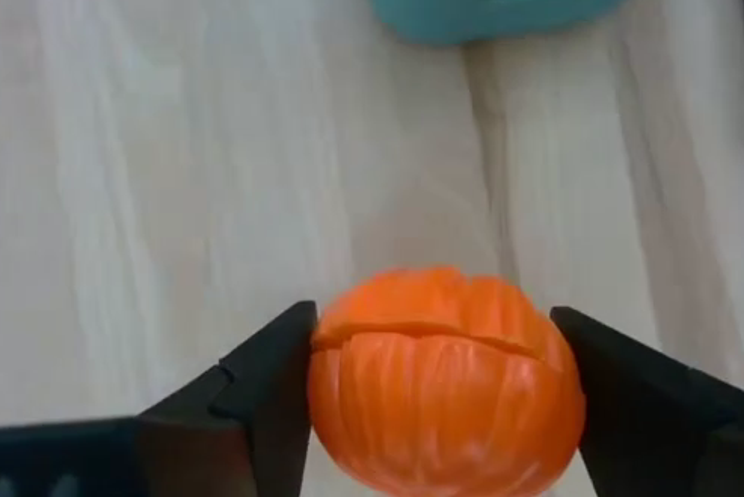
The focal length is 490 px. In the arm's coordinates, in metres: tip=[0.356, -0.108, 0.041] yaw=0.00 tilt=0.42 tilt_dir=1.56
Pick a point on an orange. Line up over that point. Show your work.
Orange: at (444, 385)
Where the gripper would land: (448, 333)
Gap right in the picture ≈ -0.003 m
Gap up in the picture ≈ -0.005 m
Picture right, in the arm's axes = (cos(yaw), sin(yaw)) = (cos(0.00), sin(0.00)) = (1.000, 0.000)
Picture up, in the arm's axes = (-sin(yaw), cos(yaw)) = (0.000, 1.000)
Move = gap right * picture right + gap up * picture up = -0.003 * (1.000, 0.000) + (-0.005) * (0.000, 1.000) = (-0.003, -0.005) m
Target = tip + move = (0.356, -0.108) + (-0.003, -0.005) = (0.353, -0.113) m
Length of the move = sqrt((-0.003)^2 + (-0.005)^2) = 0.006 m
Lined up before moving (within 0.02 m)? 0.006 < 0.02, so yes
